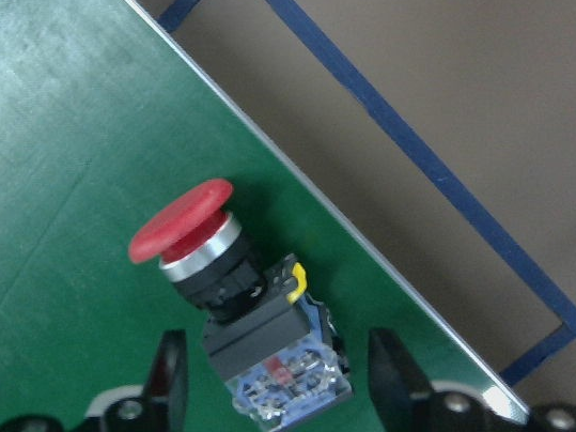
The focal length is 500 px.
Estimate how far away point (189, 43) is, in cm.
23.5
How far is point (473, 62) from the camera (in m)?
0.227
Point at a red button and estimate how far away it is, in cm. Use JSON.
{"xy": [181, 228], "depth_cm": 15.4}
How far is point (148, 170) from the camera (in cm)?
17.5
